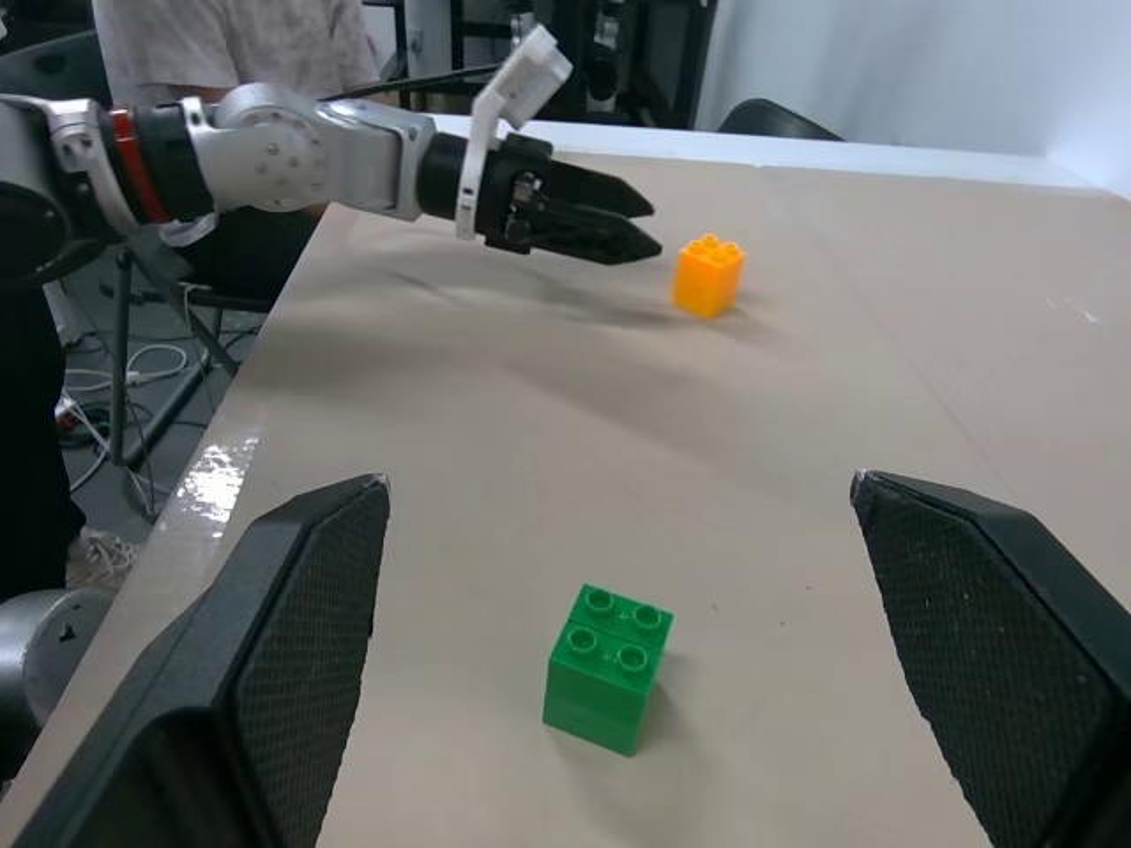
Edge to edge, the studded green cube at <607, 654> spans 30mm.
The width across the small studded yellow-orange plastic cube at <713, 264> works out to 40mm.
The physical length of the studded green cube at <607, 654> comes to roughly 46mm.
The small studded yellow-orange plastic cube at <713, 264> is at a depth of 420mm.
